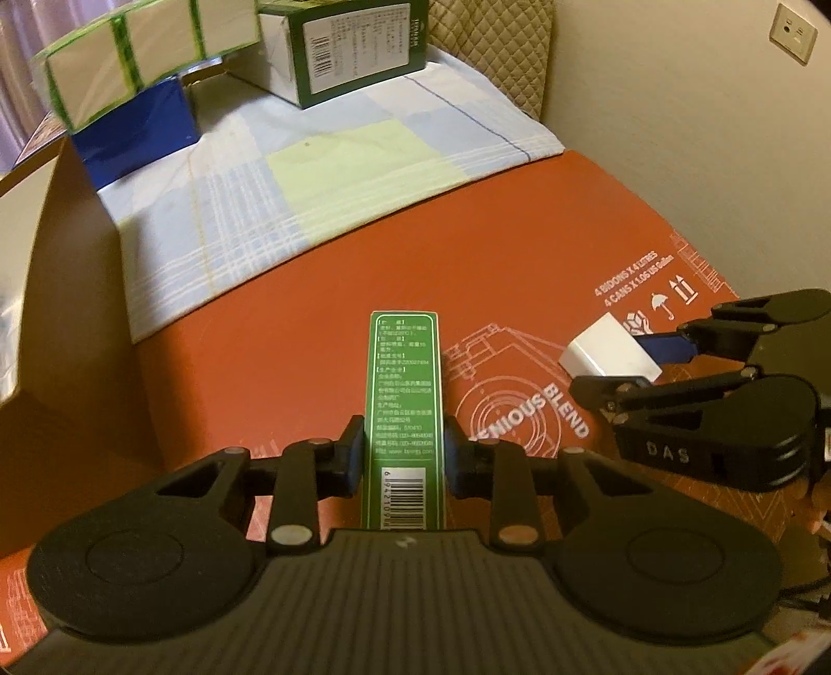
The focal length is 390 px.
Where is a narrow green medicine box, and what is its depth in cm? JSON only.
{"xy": [405, 400], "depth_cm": 14.9}
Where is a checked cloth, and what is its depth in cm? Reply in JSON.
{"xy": [311, 172], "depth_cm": 31.7}
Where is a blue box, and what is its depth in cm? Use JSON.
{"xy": [135, 130], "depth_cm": 30.0}
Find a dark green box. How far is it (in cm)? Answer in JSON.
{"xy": [352, 47], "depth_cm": 36.3}
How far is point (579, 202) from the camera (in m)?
0.310
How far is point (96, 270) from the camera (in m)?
0.197
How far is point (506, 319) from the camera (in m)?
0.241
